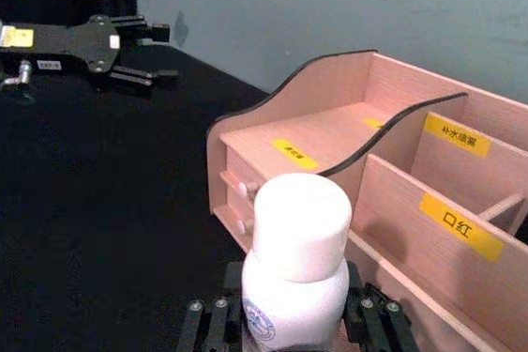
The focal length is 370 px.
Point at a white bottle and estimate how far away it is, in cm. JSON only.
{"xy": [294, 276], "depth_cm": 12.4}
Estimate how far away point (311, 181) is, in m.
0.132
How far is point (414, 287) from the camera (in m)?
0.175
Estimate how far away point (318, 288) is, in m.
0.127
